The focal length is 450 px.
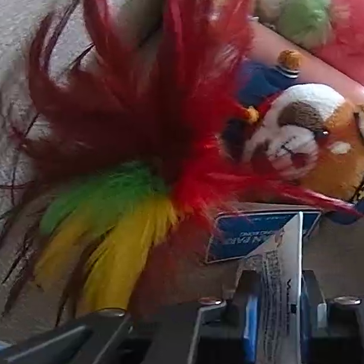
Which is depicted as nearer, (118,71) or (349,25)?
(118,71)

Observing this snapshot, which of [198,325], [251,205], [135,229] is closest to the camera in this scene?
[198,325]

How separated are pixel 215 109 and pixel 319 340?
0.313 feet

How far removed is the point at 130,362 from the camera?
8.8 cm

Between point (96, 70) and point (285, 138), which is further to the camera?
point (285, 138)

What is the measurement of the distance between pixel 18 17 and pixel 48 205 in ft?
0.237

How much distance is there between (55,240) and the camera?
16.4cm

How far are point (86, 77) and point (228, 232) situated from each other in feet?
0.316

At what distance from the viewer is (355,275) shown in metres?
0.249

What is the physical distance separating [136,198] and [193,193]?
0.022 meters

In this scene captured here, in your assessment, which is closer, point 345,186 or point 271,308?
point 271,308

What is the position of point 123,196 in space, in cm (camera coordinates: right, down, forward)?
(-2.2, 0.5, 16.4)

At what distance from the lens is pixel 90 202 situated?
0.541 ft

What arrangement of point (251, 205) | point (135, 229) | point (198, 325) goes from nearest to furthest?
point (198, 325) < point (135, 229) < point (251, 205)

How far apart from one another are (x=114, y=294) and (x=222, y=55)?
0.306 feet

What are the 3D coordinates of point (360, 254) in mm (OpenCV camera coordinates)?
(108, 45, 255)

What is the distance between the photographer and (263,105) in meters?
0.221

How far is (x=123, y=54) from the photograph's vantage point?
6.49 inches

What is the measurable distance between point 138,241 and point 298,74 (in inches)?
5.45

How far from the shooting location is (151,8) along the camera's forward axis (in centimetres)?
26.9

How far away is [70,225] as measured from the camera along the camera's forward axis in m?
0.164

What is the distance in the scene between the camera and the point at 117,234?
158mm

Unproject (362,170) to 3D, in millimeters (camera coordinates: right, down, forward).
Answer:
(89, -6, 211)
